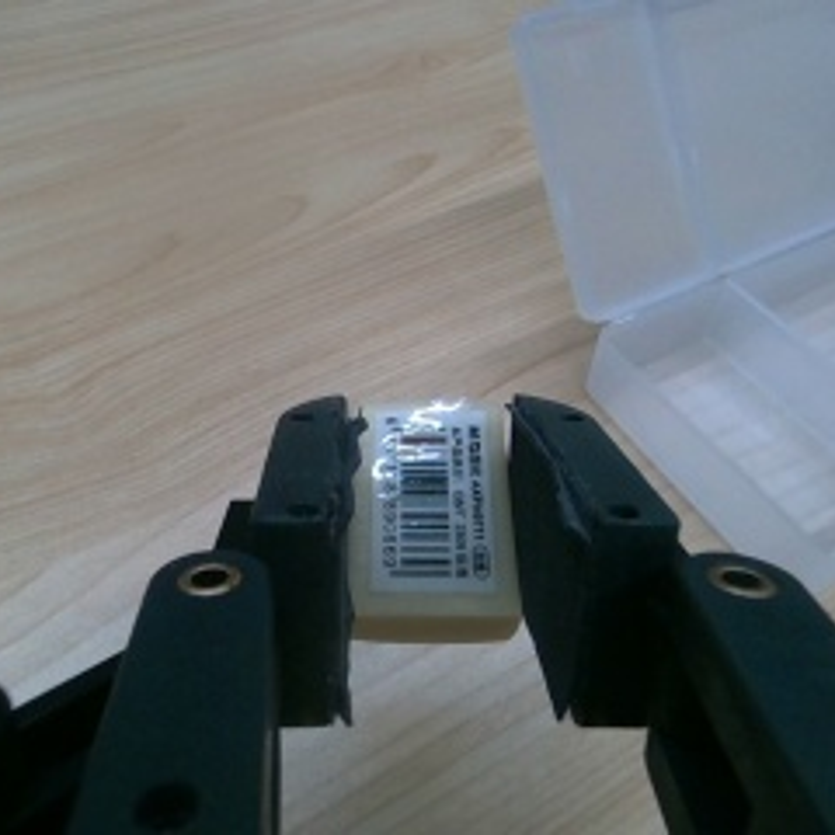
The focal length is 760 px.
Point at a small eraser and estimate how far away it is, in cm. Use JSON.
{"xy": [433, 572], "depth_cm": 9.4}
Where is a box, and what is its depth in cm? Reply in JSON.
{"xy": [819, 154], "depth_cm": 20.8}
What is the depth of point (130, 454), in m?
0.18
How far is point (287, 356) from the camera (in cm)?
20.1
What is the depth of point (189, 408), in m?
0.19
